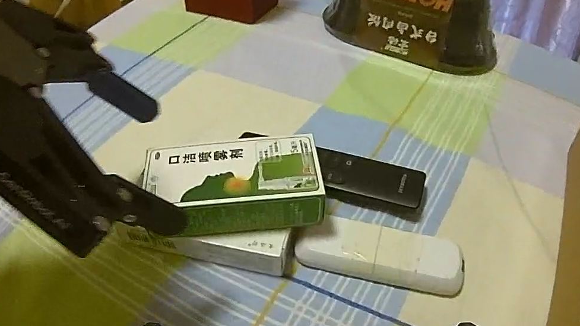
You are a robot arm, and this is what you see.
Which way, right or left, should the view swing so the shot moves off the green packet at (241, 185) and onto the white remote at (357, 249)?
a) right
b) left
a)
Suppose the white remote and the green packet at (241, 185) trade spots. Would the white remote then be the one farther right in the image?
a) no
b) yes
a)
